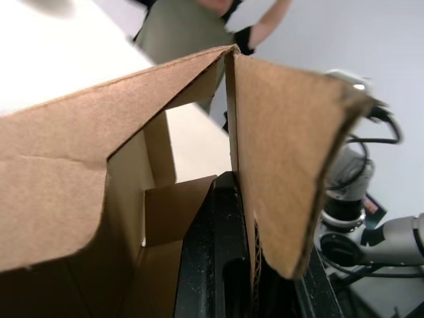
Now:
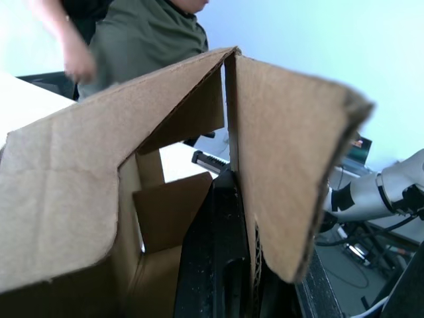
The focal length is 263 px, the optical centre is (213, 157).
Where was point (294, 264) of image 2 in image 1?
on the gripper
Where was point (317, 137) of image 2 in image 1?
on the gripper
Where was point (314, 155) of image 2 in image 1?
on the gripper
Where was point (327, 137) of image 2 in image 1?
on the gripper
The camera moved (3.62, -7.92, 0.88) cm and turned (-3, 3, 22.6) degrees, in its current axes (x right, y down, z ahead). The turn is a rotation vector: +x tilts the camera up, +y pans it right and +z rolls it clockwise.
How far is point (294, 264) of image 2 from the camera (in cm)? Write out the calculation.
In image 1: it moves with the camera, so can't triangulate
Depth ≈ 6.5 cm
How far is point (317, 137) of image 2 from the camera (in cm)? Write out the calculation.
In image 1: it moves with the camera, so can't triangulate
Depth ≈ 5.3 cm
